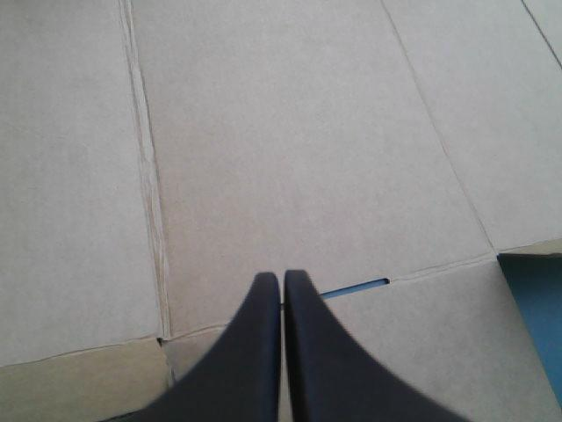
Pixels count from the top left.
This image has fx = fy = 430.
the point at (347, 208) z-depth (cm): 23.7
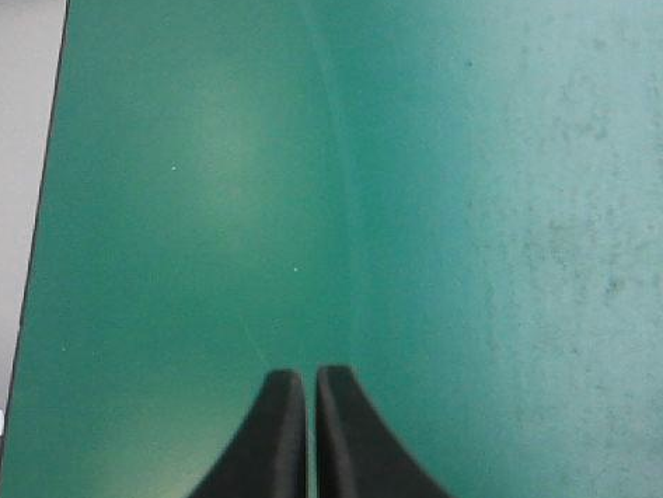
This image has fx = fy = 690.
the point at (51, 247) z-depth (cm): 40.5
